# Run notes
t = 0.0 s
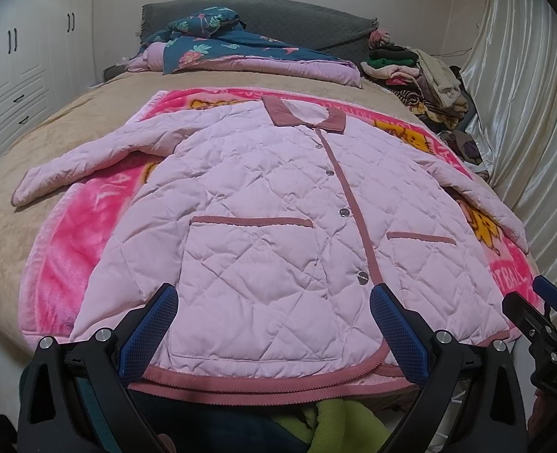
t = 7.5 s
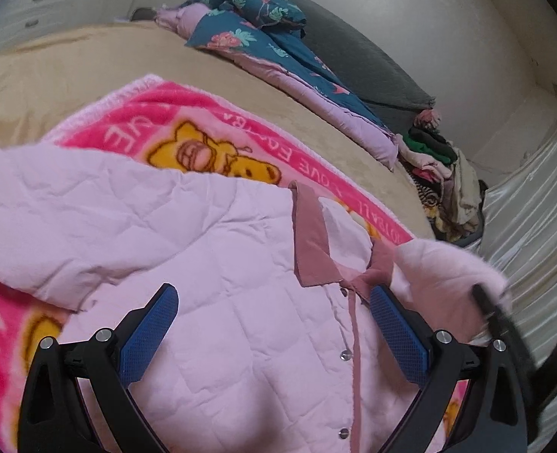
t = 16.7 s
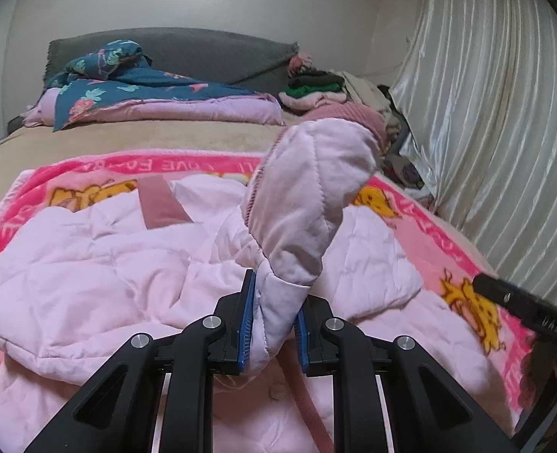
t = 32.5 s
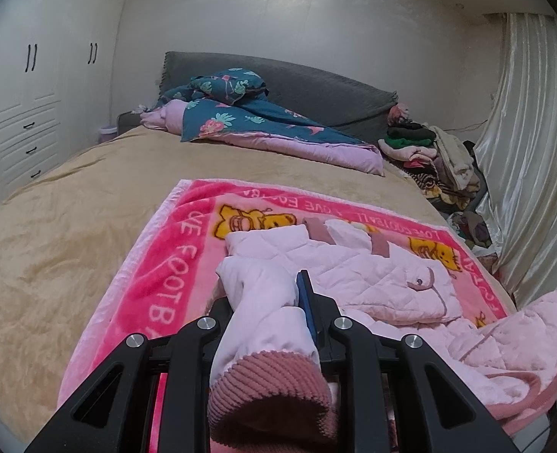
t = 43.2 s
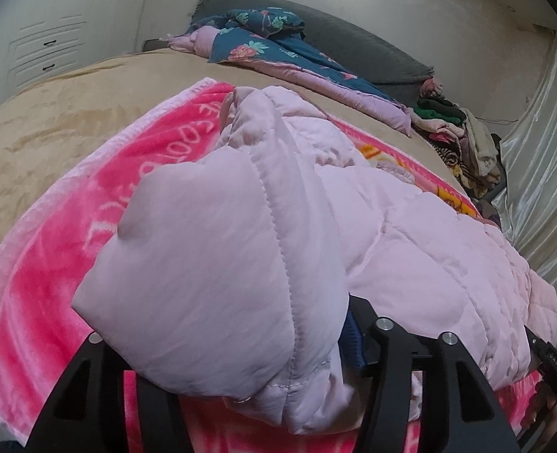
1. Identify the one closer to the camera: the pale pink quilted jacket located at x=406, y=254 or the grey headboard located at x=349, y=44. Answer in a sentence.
Looking at the pale pink quilted jacket located at x=406, y=254 and the grey headboard located at x=349, y=44, the camera sits closer to the pale pink quilted jacket.
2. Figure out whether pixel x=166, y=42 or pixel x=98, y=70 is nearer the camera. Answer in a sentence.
When pixel x=98, y=70 and pixel x=166, y=42 are compared by distance to the camera, the closer is pixel x=98, y=70.
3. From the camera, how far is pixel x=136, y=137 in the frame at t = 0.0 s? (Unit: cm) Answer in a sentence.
The distance from the camera to pixel x=136, y=137 in the frame at t = 0.0 s is 38.1 cm.
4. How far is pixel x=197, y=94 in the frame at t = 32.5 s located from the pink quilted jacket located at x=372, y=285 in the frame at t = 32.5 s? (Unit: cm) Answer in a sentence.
The distance separating pixel x=197, y=94 in the frame at t = 32.5 s and the pink quilted jacket located at x=372, y=285 in the frame at t = 32.5 s is roughly 149.5 cm.
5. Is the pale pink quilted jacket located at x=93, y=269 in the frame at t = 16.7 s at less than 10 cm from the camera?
No
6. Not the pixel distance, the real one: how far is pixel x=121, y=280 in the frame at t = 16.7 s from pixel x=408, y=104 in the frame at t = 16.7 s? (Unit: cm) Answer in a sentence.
The estimated distance from pixel x=408, y=104 in the frame at t = 16.7 s to pixel x=121, y=280 in the frame at t = 16.7 s is 209.1 cm.
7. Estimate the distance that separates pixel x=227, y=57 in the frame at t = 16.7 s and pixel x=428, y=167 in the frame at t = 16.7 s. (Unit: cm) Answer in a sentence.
The distance from pixel x=227, y=57 in the frame at t = 16.7 s to pixel x=428, y=167 in the frame at t = 16.7 s is 174.7 cm.
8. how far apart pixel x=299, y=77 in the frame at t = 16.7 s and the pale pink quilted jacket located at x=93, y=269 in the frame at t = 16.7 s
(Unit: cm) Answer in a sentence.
The estimated distance from the pale pink quilted jacket located at x=93, y=269 in the frame at t = 16.7 s to pixel x=299, y=77 in the frame at t = 16.7 s is 178.7 cm.
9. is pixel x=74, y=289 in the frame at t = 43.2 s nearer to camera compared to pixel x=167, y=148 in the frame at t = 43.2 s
Yes
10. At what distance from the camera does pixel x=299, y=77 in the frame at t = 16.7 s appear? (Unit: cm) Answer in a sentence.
The distance between the lens and pixel x=299, y=77 in the frame at t = 16.7 s is 149.1 cm.
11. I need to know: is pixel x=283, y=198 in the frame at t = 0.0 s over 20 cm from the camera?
Yes
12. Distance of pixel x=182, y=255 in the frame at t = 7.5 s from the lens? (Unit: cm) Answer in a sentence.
By my estimate, pixel x=182, y=255 in the frame at t = 7.5 s is 20.0 cm from the camera.
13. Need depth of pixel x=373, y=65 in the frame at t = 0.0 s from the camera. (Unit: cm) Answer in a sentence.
Seen from the camera, pixel x=373, y=65 in the frame at t = 0.0 s lies at a depth of 150.8 cm.
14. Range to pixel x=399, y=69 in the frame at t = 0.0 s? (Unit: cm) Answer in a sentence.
Pixel x=399, y=69 in the frame at t = 0.0 s sits 131.8 cm from the camera.
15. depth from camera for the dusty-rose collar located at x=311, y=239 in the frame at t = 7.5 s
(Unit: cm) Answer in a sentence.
Relative to the camera, the dusty-rose collar located at x=311, y=239 in the frame at t = 7.5 s sits at a depth of 30.8 cm.
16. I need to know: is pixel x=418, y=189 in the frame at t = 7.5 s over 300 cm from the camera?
No
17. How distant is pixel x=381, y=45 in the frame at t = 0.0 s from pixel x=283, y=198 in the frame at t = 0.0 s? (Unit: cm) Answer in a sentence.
The real-world distance between pixel x=283, y=198 in the frame at t = 0.0 s and pixel x=381, y=45 in the frame at t = 0.0 s is approximately 212.0 cm.
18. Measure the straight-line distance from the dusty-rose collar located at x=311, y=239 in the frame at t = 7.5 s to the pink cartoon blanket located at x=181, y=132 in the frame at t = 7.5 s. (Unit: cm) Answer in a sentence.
The actual distance between the dusty-rose collar located at x=311, y=239 in the frame at t = 7.5 s and the pink cartoon blanket located at x=181, y=132 in the frame at t = 7.5 s is close to 28.0 cm.
